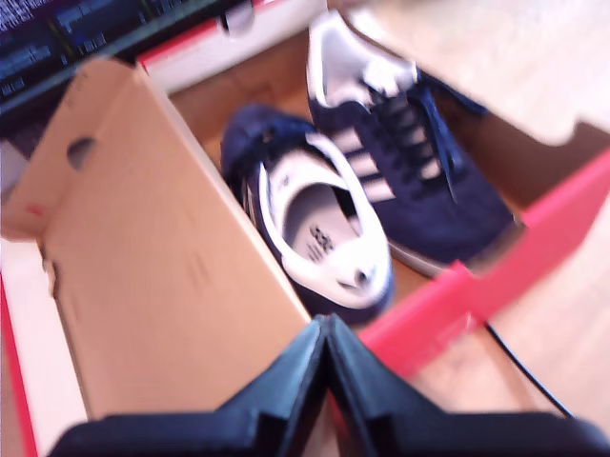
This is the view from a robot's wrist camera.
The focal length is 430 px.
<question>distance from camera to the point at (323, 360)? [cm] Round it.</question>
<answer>11 centimeters</answer>
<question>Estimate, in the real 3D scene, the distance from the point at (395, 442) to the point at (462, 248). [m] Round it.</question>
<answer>0.28 meters</answer>
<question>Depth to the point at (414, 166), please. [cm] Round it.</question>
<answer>34 centimeters</answer>
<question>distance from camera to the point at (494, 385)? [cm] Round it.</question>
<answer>30 centimeters</answer>
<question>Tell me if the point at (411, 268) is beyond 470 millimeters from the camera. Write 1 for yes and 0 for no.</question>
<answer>0</answer>
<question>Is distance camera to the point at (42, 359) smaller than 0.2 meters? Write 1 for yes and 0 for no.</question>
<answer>0</answer>
